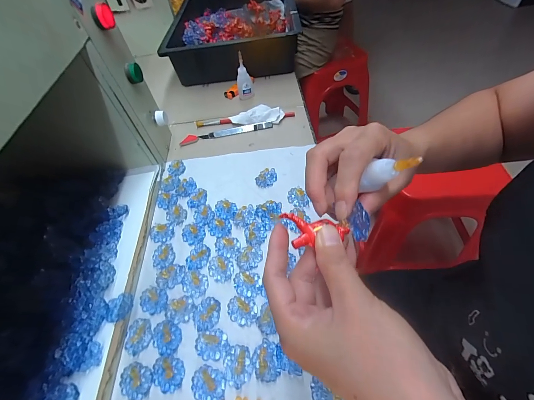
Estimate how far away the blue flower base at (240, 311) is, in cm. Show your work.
Opposite edges: (227, 311), (258, 311)
True span across the line of sight ≈ 3.5 cm
Apparent span = 258 - 227 = 31 px
Focal length ≈ 270 px
Depth = focal length × true span / apparent span = 270 × 3.5 / 31 = 30.5 cm
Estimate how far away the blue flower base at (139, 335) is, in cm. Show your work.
Opposite edges: (143, 318), (134, 356)
True span across the line of sight ≈ 4.4 cm
Apparent span = √((143 - 134)² + (356 - 318)²) = 39 px
Depth = focal length × true span / apparent span = 270 × 4.4 / 39 = 30.5 cm
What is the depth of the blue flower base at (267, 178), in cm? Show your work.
Opposite edges: (254, 178), (277, 178)
True span across the line of sight ≈ 3.6 cm
Apparent span = 277 - 254 = 23 px
Depth = focal length × true span / apparent span = 270 × 3.6 / 23 = 42.3 cm
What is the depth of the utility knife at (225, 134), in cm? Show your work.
Opposite edges: (181, 141), (272, 122)
True span across the line of sight ≈ 18.1 cm
Apparent span = √((272 - 181)² + (141 - 122)²) = 93 px
Depth = focal length × true span / apparent span = 270 × 18.1 / 93 = 52.5 cm
